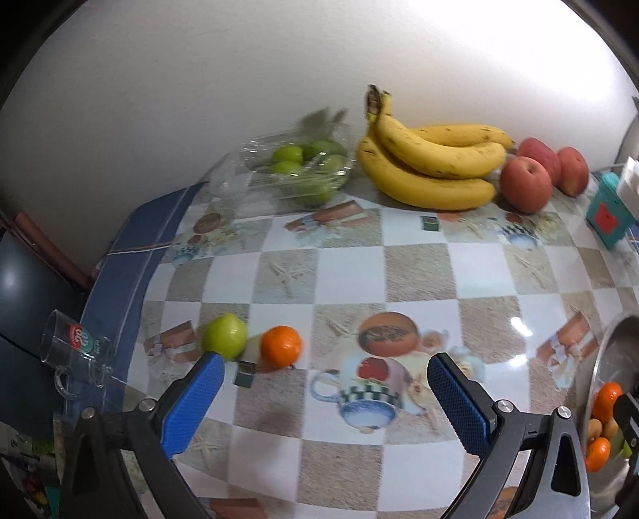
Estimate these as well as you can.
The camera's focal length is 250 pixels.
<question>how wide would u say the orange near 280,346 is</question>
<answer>I'd put it at 3.3 cm.</answer>
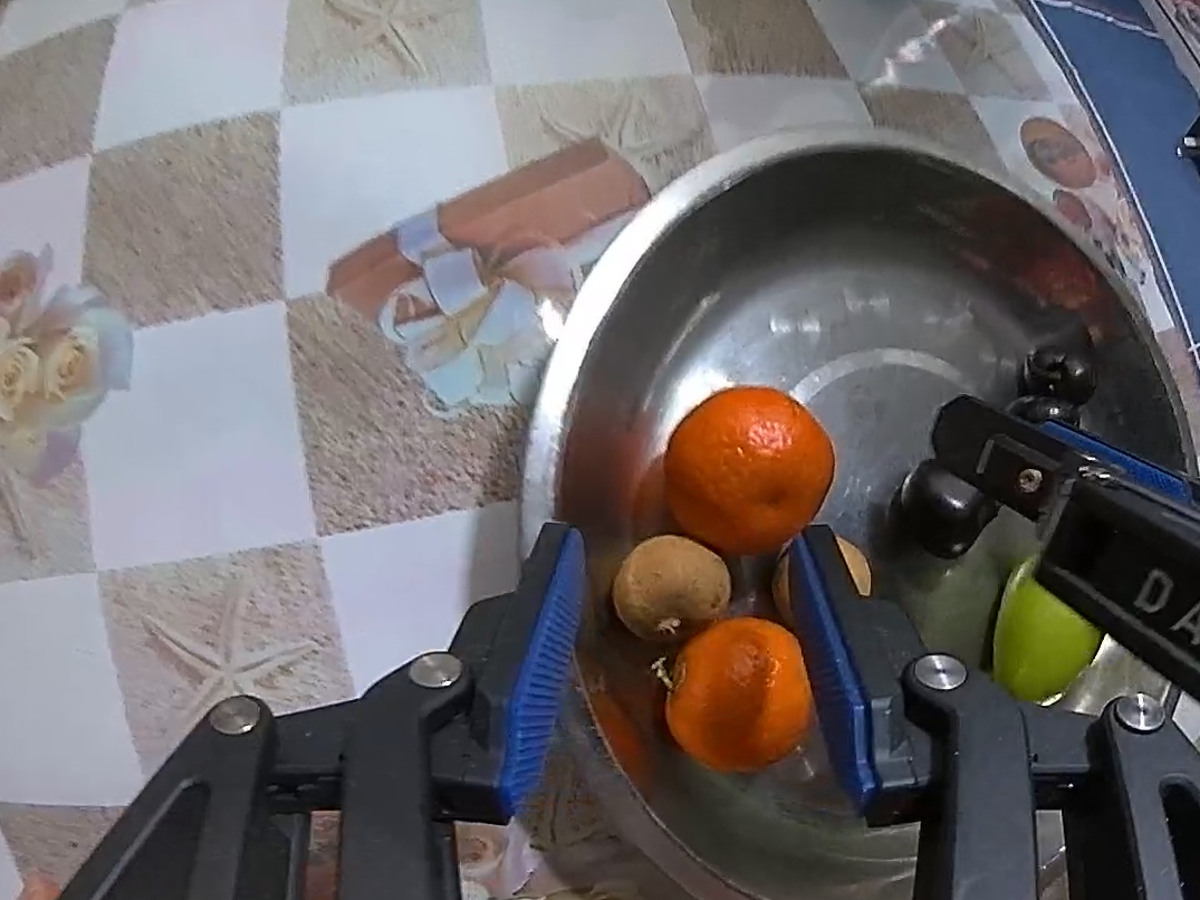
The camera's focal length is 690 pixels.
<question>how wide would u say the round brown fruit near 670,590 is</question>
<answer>I'd put it at 2.7 cm.</answer>
